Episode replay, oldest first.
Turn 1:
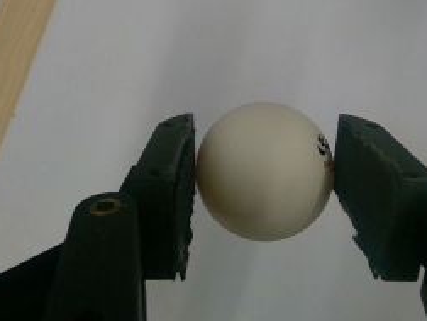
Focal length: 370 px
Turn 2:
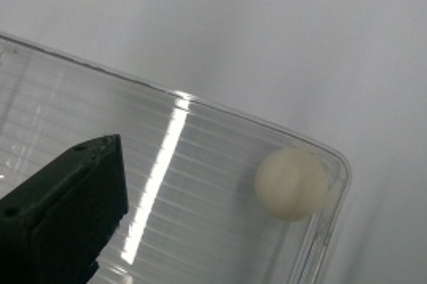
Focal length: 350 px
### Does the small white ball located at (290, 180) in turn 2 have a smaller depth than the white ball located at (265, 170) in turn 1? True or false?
false

